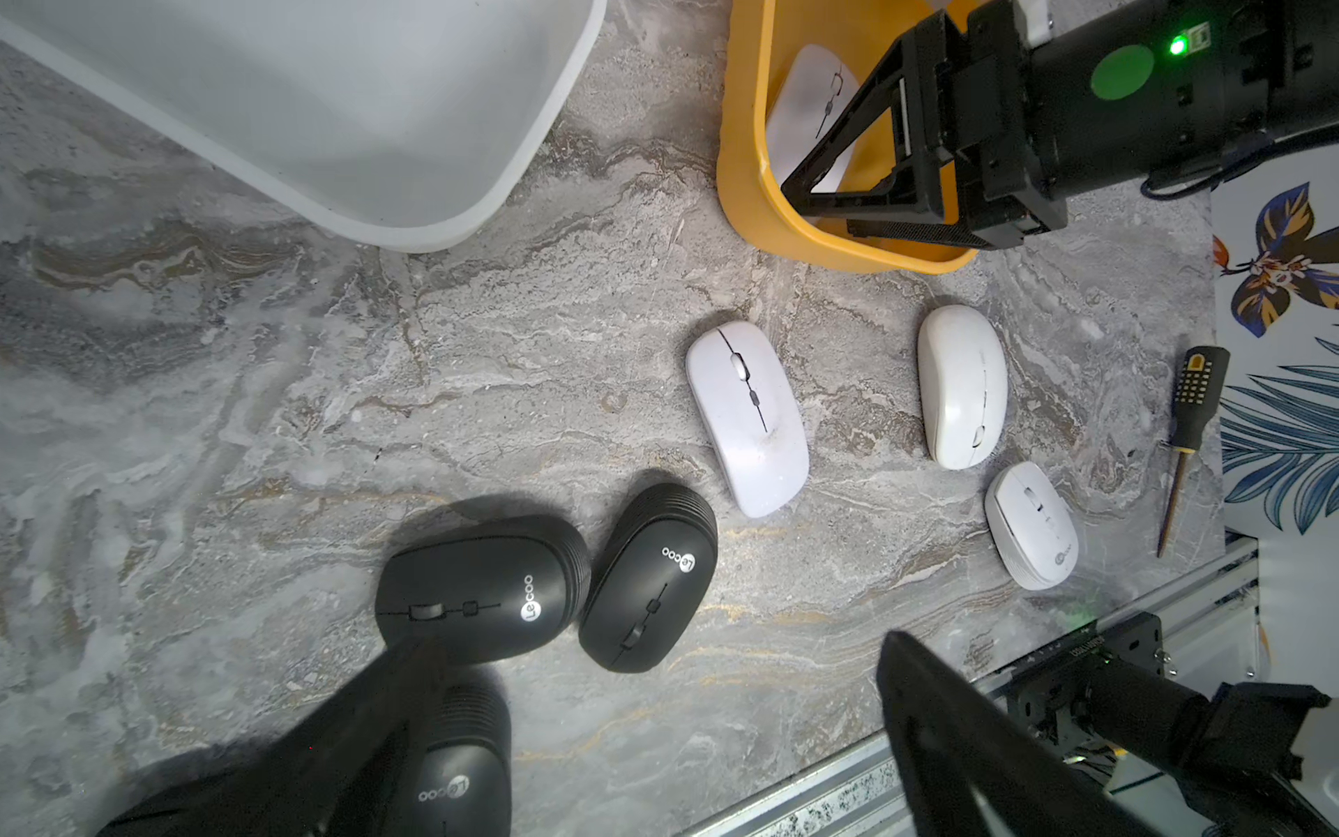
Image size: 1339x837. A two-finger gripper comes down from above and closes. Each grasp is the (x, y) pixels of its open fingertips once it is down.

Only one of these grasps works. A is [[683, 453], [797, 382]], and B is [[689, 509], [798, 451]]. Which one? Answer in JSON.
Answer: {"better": "A", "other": "blocked"}

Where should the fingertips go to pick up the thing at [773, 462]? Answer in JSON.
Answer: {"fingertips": [[687, 448], [796, 392]]}

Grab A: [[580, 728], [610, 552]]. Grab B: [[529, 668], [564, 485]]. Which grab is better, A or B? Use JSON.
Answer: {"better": "B", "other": "finger_hits_object"}

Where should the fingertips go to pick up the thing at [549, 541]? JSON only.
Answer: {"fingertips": [[529, 660], [598, 513]]}

